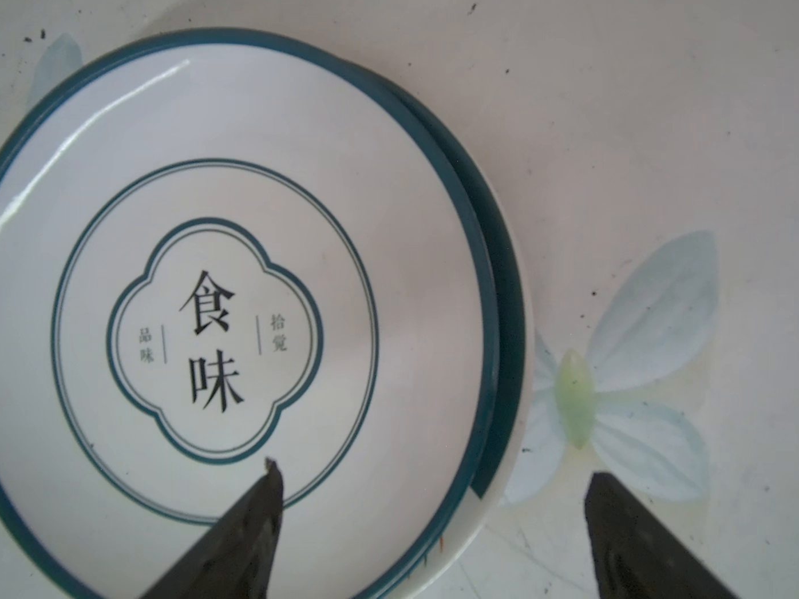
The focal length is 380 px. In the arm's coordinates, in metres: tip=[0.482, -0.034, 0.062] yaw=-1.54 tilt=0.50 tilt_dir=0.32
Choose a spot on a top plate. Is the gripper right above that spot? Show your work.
Top plate: at (222, 297)
Where the gripper would land: (441, 459)
Error right in the image ≈ -0.075 m
Error up in the image ≈ 0.044 m
Image right, in the arm's axes = (cos(yaw), sin(yaw)) = (cos(-1.54), sin(-1.54)) = (0.031, -1.000)
Image up, in the arm's axes = (-sin(yaw), cos(yaw)) = (1.000, 0.031)
Move = error right × image right + error up × image up = -0.075 × (0.031, -1.000) + 0.044 × (1.000, 0.031) = (0.042, 0.076) m
Target = tip + move = (0.482, -0.034) + (0.042, 0.076) = (0.524, 0.042) m
Length of the move = √(0.042² + 0.076²) = 0.087 m
Lined up (within 0.02 m)? 0.087 ≥ 0.02, so no
